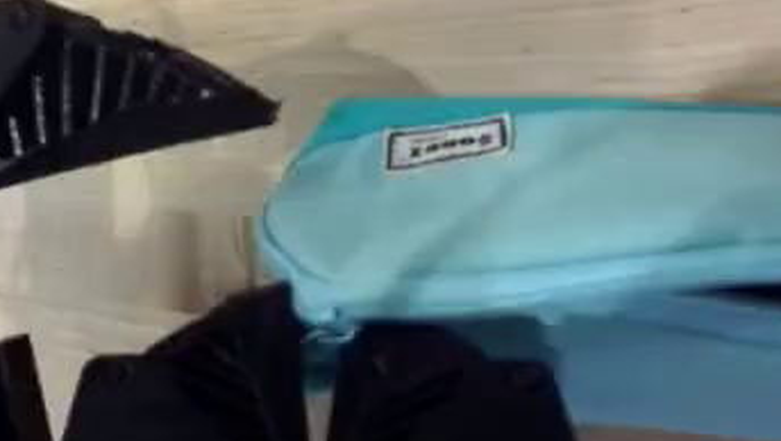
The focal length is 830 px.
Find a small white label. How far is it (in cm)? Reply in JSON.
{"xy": [477, 137], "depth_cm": 22.0}
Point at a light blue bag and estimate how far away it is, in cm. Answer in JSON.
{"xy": [559, 212], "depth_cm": 19.6}
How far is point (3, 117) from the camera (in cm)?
20.9
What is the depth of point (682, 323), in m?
0.19
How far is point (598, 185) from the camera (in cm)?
19.9
